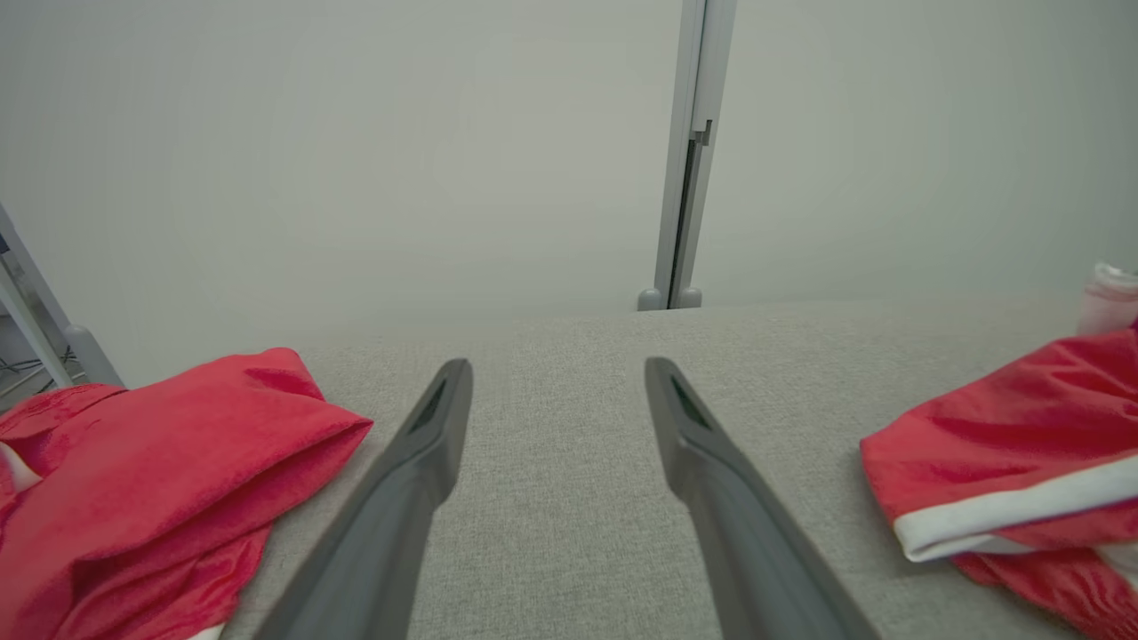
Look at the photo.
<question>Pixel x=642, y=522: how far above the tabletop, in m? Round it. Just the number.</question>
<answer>0.00</answer>
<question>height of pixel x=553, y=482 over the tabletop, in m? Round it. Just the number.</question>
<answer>0.00</answer>
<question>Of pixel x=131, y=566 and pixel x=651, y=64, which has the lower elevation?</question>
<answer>pixel x=131, y=566</answer>
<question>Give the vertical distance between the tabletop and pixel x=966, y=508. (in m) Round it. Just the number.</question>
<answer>0.03</answer>
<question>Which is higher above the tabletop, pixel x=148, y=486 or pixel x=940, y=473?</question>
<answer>pixel x=148, y=486</answer>
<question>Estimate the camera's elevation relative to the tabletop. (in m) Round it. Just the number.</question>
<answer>0.18</answer>
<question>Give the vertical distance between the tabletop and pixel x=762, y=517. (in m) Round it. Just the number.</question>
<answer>0.13</answer>
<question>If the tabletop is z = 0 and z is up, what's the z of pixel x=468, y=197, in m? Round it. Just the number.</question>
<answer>0.06</answer>
